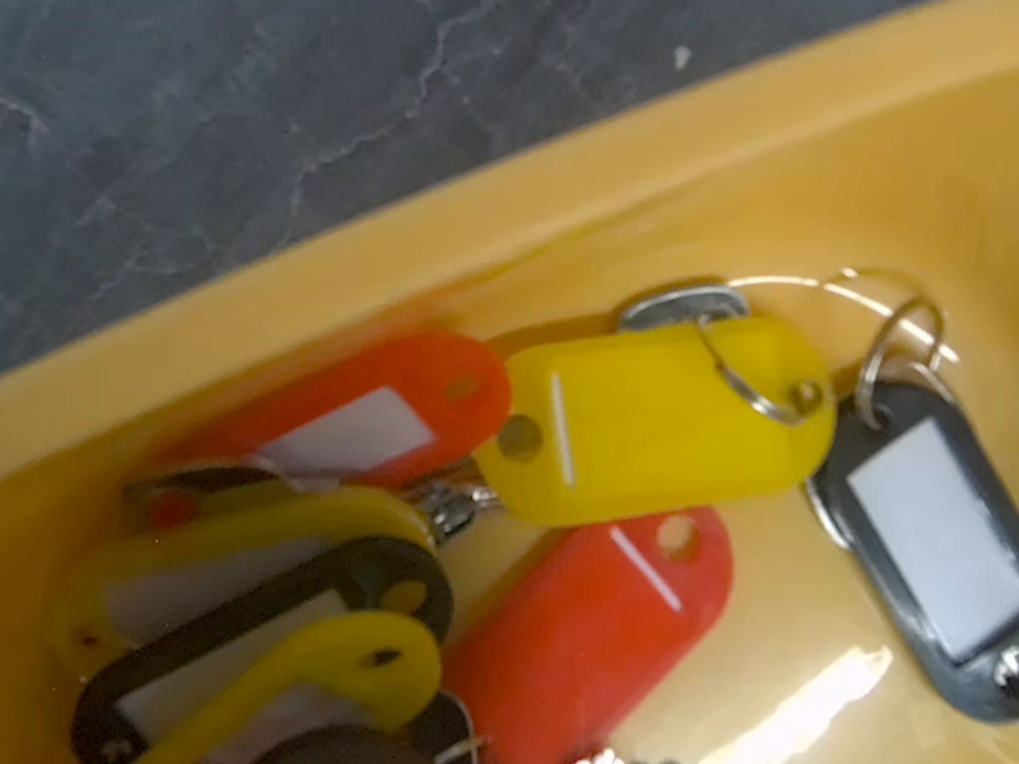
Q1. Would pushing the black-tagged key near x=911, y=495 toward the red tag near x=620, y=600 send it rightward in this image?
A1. no

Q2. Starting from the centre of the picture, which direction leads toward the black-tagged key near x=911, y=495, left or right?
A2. right

